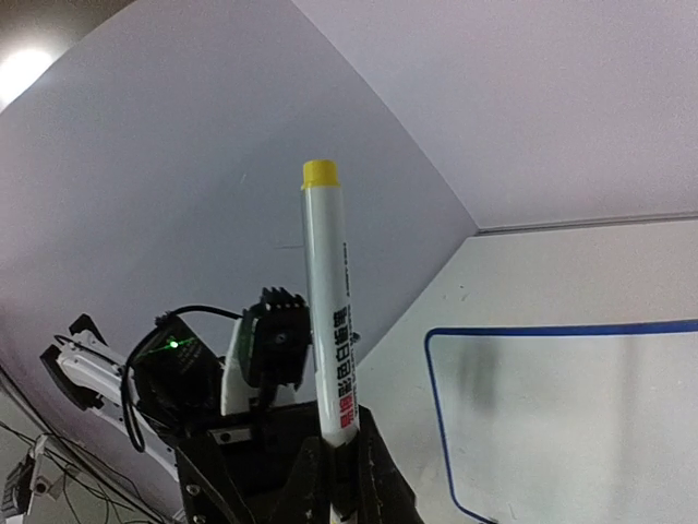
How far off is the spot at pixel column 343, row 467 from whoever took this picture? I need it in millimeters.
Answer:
Measured from the camera, the spot at pixel column 343, row 467 is 83 millimetres away.
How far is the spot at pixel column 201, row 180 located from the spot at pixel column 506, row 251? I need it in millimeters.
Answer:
From the spot at pixel column 201, row 180 to the spot at pixel column 506, row 251 it is 637 millimetres.
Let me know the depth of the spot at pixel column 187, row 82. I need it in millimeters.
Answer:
The distance between the camera and the spot at pixel column 187, row 82 comes out to 683 millimetres.
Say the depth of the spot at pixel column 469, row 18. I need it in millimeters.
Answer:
The estimated depth of the spot at pixel column 469, row 18 from the camera is 485 millimetres.
